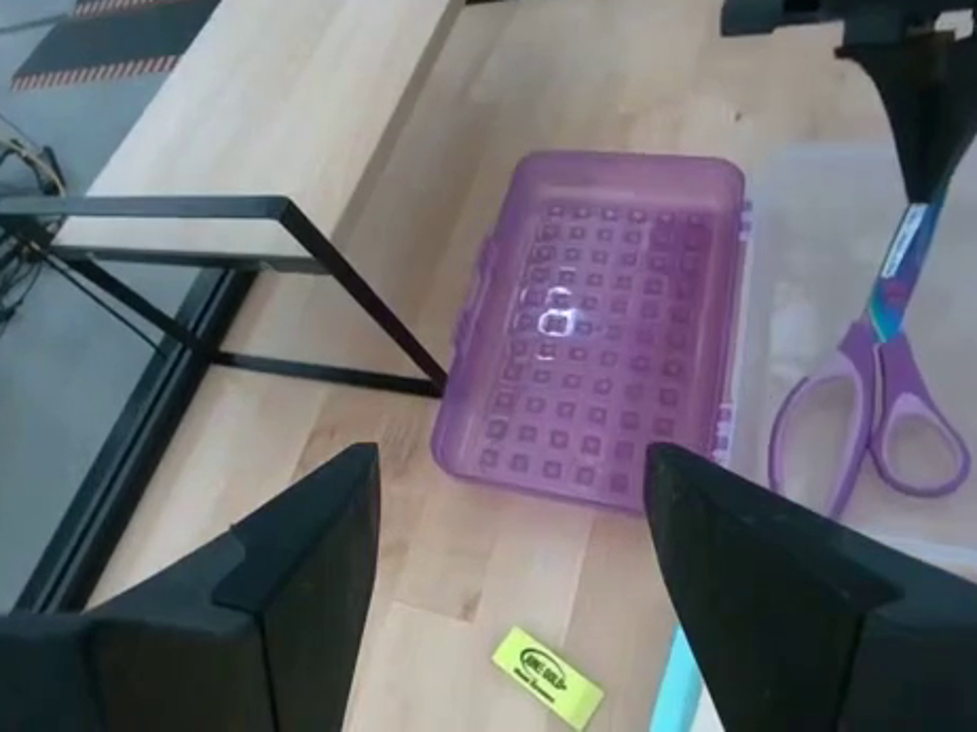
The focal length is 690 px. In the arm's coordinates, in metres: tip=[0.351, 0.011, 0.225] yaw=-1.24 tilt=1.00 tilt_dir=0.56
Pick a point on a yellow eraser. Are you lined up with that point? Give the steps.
Yellow eraser: pixel (548, 678)
Going straight down, the gripper lands at: (656, 695)
Offset right in the image ≈ -0.046 m
Offset up in the image ≈ 0.011 m
Image right, in the arm's axes = (cos(yaw), sin(yaw)) = (cos(-1.24), sin(-1.24)) = (0.325, -0.946)
Image up, in the arm's axes = (-sin(yaw), cos(yaw)) = (0.946, 0.325)
Move = offset right × image right + offset up × image up = -0.046 × (0.325, -0.946) + 0.011 × (0.946, 0.325) = (-0.005, 0.047) m
New position = tip + move = (0.351, 0.011) + (-0.005, 0.047) = (0.346, 0.058) m
Distance to move = √((-0.005)² + 0.047²) = 0.047 m
Lined up (within 0.02 m)? 0.047 ≥ 0.02, so no
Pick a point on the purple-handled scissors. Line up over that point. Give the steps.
Purple-handled scissors: pixel (874, 362)
Going straight down, the gripper lands at: (656, 695)
Offset right in the image ≈ 0.120 m
Offset up in the image ≈ 0.131 m
Image right, in the arm's axes = (cos(yaw), sin(yaw)) = (cos(-1.24), sin(-1.24)) = (0.325, -0.946)
Image up, in the arm's axes = (-sin(yaw), cos(yaw)) = (0.946, 0.325)
Move = offset right × image right + offset up × image up = 0.120 × (0.325, -0.946) + 0.131 × (0.946, 0.325) = (0.163, -0.071) m
New position = tip + move = (0.351, 0.011) + (0.163, -0.071) = (0.514, -0.060) m
Distance to move = √(0.163² + (-0.071)²) = 0.178 m
Lined up to begin with (within 0.02 m)? 0.178 ≥ 0.02, so no
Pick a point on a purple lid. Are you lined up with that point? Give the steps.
Purple lid: pixel (591, 341)
Going straight down, the gripper lands at: (656, 695)
Offset right in the image ≈ -0.008 m
Offset up in the image ≈ 0.181 m
Image right, in the arm's axes = (cos(yaw), sin(yaw)) = (cos(-1.24), sin(-1.24)) = (0.325, -0.946)
Image up, in the arm's axes = (-sin(yaw), cos(yaw)) = (0.946, 0.325)
Move = offset right × image right + offset up × image up = -0.008 × (0.325, -0.946) + 0.181 × (0.946, 0.325) = (0.169, 0.066) m
New position = tip + move = (0.351, 0.011) + (0.169, 0.066) = (0.520, 0.077) m
Distance to move = √(0.169² + 0.066²) = 0.181 m
Lined up (within 0.02 m)? 0.181 ≥ 0.02, so no
